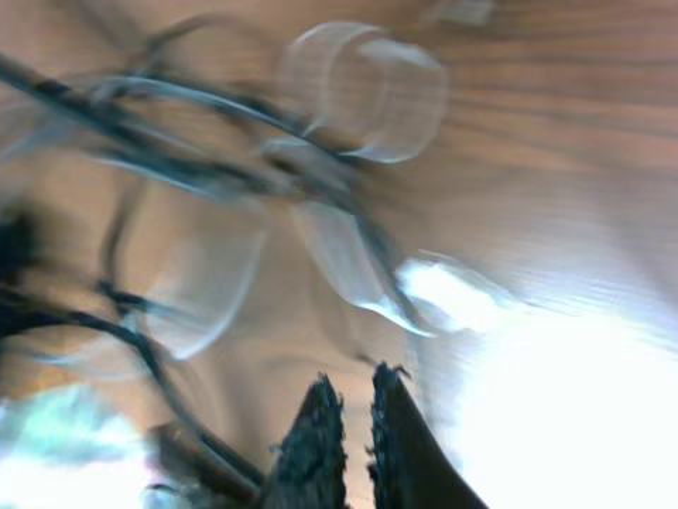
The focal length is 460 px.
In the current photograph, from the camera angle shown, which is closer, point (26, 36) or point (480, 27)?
point (480, 27)

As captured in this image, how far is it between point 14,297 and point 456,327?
0.248 m

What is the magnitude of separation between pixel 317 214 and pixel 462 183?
134 mm

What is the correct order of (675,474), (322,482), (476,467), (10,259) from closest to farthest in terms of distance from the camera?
(322,482) < (10,259) < (675,474) < (476,467)

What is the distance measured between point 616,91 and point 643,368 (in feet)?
0.479

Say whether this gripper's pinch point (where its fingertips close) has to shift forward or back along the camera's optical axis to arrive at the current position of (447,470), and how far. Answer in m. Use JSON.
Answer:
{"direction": "back", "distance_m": 0.035}

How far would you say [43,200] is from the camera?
80.8cm

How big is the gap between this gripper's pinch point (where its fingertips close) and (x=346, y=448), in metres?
0.337

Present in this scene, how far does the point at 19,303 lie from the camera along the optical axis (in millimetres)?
169

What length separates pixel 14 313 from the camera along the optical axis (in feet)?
0.554

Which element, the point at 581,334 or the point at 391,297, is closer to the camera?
the point at 581,334

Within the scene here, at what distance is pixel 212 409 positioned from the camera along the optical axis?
54.7 cm

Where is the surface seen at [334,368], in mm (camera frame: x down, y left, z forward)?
(99, 4, 399)

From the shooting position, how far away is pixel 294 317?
424mm

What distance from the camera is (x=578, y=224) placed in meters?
0.251

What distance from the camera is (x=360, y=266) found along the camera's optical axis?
362mm

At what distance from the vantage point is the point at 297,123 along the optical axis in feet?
1.261

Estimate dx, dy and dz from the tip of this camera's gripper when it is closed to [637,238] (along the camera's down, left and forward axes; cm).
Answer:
(-4.3, -15.4, 13.8)

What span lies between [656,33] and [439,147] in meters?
0.127

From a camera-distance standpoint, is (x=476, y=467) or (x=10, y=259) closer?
(x=10, y=259)

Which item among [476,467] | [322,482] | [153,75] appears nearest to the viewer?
[322,482]

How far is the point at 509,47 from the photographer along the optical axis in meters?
0.262

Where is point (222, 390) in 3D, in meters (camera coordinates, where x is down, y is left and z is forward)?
(0.156, 0.133, 0.526)

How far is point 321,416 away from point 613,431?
0.248 m

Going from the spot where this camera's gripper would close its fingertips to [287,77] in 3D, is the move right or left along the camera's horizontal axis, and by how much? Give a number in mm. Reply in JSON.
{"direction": "left", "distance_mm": 44}

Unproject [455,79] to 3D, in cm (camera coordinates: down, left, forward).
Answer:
(-11.0, -7.4, 28.8)

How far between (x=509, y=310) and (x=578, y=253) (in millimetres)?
55
